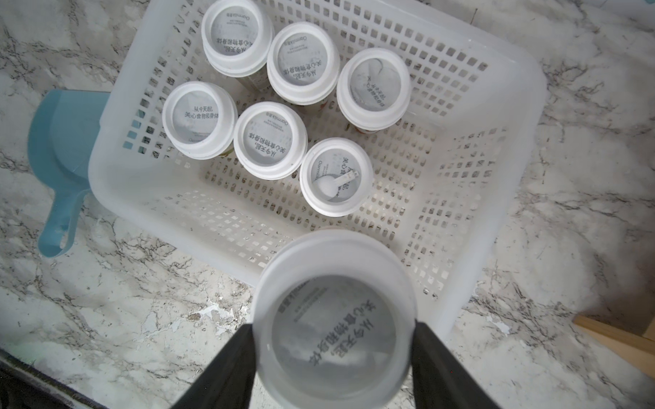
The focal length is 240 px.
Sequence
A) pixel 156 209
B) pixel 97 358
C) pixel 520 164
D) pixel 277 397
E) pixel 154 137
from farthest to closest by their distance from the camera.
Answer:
1. pixel 97 358
2. pixel 154 137
3. pixel 156 209
4. pixel 520 164
5. pixel 277 397

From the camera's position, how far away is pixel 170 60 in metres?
0.223

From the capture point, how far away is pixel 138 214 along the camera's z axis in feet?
0.688

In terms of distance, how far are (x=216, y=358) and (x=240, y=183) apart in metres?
0.258

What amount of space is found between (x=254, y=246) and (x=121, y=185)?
0.419ft

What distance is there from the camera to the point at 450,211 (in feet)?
0.807

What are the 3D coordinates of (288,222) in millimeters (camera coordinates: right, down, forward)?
(-50, 21, 310)

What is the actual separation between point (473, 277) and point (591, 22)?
1.176 feet

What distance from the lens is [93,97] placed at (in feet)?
1.058

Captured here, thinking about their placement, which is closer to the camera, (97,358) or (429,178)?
(429,178)

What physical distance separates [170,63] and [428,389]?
0.292 meters

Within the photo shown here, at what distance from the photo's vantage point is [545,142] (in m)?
0.304

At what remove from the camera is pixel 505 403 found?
0.302 meters

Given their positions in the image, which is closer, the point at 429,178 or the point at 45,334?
the point at 429,178

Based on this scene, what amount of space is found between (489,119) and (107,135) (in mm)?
354

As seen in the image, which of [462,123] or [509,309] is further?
[509,309]

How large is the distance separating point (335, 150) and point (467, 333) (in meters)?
0.270

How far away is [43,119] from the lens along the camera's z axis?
1.027ft

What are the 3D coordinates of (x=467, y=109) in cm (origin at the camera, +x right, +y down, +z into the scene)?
(15.4, -9.7, 26.5)

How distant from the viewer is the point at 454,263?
0.213 meters

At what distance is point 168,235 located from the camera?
0.210 meters

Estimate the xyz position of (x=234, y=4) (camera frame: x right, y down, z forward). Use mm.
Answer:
(-89, -178, 228)

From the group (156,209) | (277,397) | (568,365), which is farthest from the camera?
(568,365)
